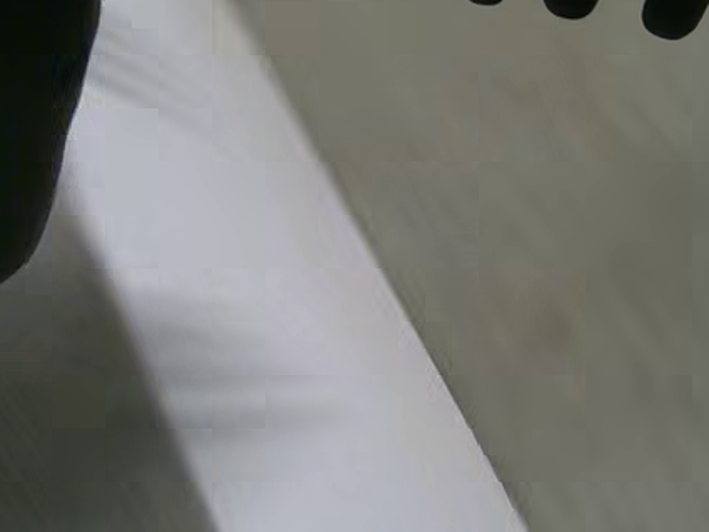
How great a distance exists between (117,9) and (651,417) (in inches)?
20.66

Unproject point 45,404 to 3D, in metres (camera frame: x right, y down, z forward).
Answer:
(-0.105, 0.047, 0.228)

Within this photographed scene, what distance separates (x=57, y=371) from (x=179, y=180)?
0.619 feet

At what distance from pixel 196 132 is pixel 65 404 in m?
0.279

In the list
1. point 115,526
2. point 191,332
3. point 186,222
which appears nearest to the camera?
point 115,526

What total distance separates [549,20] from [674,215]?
222 mm

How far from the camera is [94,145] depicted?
0.348 m

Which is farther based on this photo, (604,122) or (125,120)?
(604,122)

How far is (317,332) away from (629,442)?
0.926 feet

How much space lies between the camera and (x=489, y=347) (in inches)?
23.53

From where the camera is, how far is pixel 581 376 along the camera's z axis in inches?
21.98

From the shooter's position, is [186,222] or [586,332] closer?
[186,222]

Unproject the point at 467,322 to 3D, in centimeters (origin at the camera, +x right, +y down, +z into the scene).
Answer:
(10.5, 5.2, 61.0)

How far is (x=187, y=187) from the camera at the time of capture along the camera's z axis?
1.349 ft

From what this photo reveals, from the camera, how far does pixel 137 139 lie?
394mm

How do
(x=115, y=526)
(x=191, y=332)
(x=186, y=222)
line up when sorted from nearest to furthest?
(x=115, y=526) < (x=191, y=332) < (x=186, y=222)

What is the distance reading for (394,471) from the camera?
41.1cm

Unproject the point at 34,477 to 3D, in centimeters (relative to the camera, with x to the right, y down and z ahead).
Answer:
(-10.0, 6.6, 20.9)

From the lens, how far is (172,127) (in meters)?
0.446

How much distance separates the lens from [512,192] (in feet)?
1.993

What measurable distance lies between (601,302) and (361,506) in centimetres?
30.7

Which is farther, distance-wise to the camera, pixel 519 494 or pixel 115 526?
pixel 519 494

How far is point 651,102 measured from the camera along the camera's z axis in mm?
561
